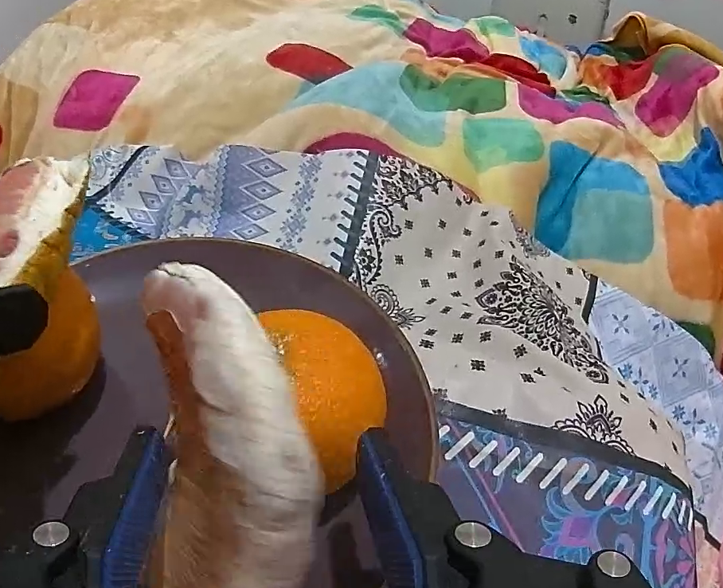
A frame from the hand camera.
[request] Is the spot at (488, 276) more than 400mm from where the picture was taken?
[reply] No.
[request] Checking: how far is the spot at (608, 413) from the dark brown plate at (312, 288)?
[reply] Around 138mm.
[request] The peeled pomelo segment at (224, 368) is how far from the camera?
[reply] Around 102mm.
